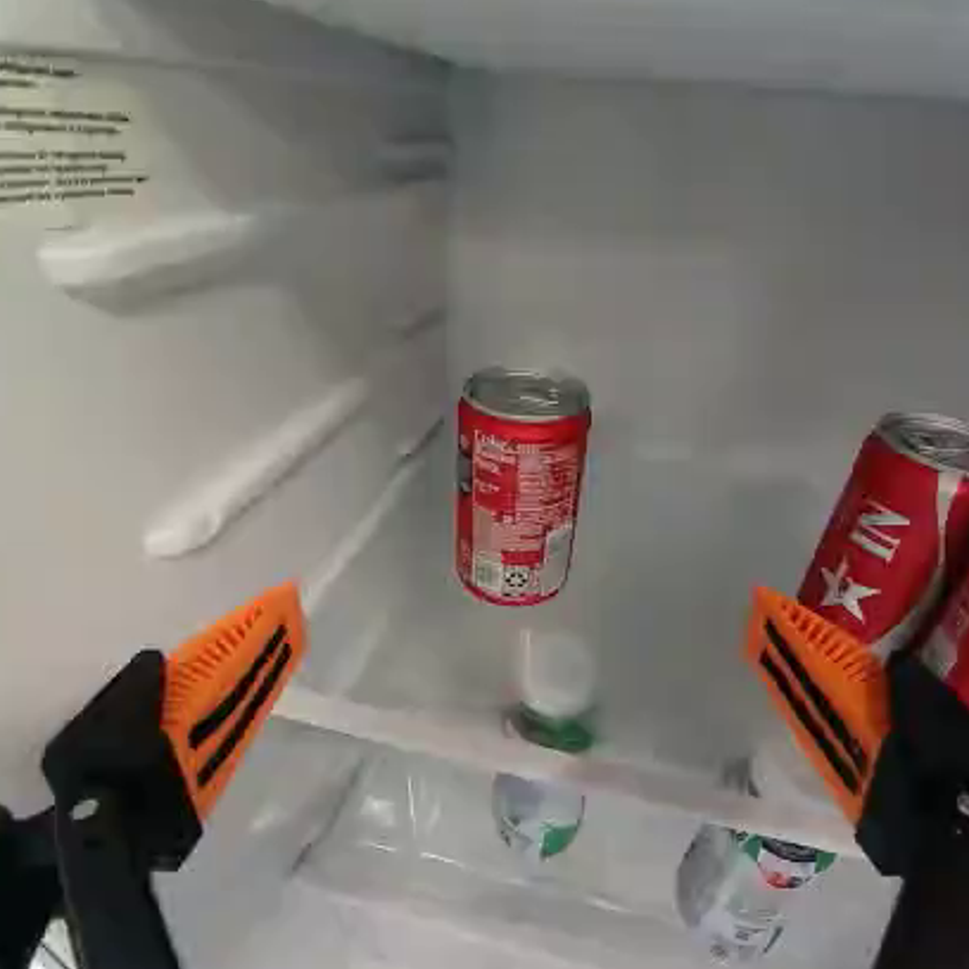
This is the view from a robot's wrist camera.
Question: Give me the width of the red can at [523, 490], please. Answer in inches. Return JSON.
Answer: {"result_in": 2.2}

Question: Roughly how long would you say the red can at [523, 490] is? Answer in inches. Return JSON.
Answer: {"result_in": 4.3}

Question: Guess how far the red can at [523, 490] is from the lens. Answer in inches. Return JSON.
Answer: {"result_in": 9.4}

